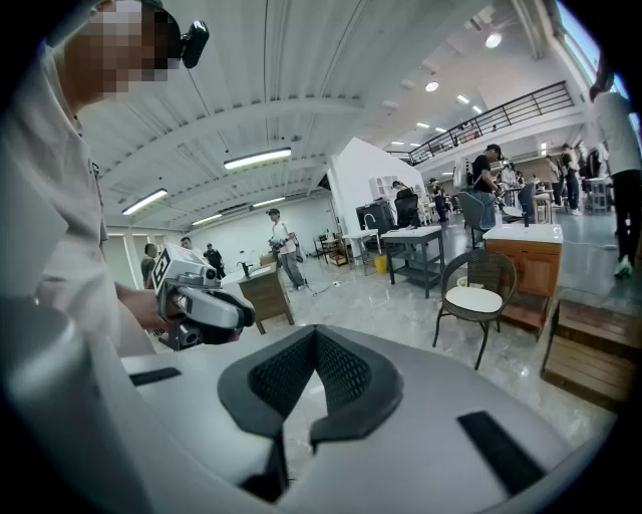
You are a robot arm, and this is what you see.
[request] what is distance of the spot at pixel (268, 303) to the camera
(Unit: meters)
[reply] Roughly 1.761 m
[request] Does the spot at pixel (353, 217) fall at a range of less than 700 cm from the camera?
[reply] Yes
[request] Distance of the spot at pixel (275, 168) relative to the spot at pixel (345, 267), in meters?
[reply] Roughly 3.026 m
